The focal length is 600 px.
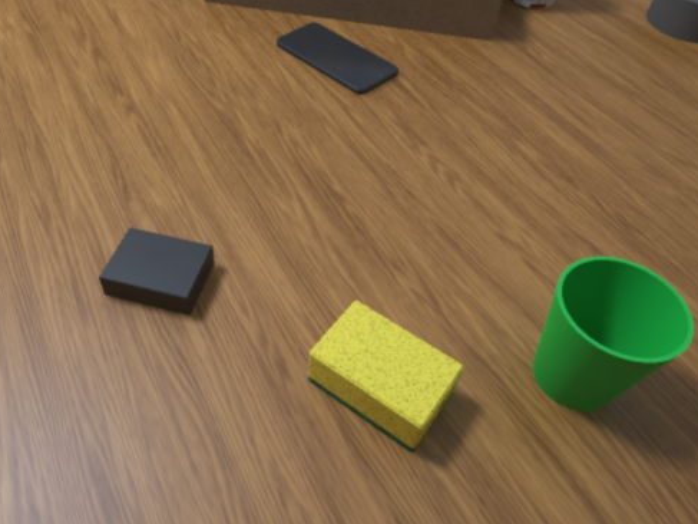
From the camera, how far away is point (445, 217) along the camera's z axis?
56.6cm

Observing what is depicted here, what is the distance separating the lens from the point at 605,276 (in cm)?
43.6

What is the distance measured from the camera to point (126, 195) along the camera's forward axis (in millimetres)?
547

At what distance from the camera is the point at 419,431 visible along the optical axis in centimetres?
39.0

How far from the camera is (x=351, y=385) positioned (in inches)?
15.96

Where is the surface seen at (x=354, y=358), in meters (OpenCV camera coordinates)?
(0.003, 0.066, 0.413)

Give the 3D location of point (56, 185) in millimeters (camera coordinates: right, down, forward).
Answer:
(-278, -72, 547)

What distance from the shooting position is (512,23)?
812 mm

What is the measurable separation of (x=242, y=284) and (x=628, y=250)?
1.123 ft

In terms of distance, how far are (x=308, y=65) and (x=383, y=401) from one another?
0.46 metres

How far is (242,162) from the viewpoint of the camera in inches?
23.24

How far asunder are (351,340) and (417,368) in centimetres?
4.8

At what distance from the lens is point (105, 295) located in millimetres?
471
